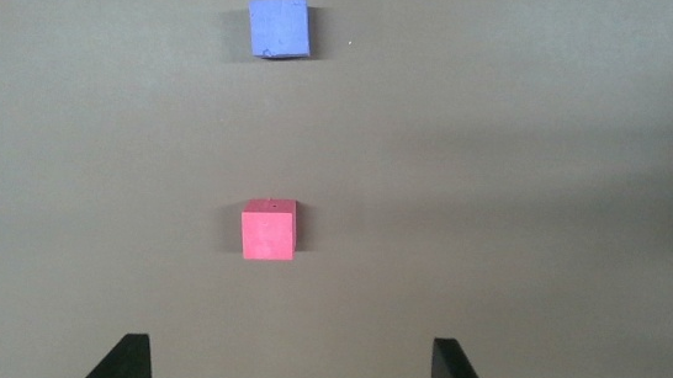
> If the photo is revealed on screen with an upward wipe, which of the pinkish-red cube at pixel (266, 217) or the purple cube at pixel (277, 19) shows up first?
the pinkish-red cube
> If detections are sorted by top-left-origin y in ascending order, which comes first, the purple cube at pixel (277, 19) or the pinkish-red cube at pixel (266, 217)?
the purple cube
